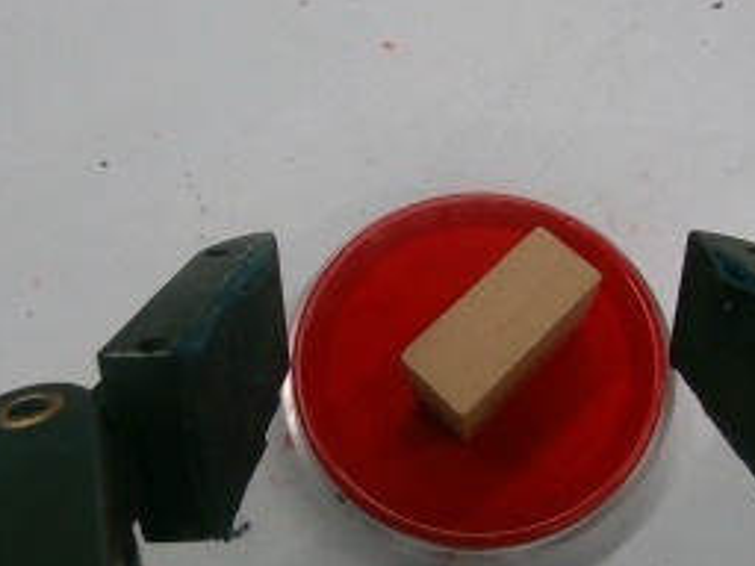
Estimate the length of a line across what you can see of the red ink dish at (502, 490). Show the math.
Real span ≈ 7.6 cm
Edges: (476, 196), (476, 552)
Span in the image = 552 - 196 = 356 px
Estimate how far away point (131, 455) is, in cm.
7.4
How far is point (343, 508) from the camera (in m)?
0.125
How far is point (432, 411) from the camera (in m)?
0.124
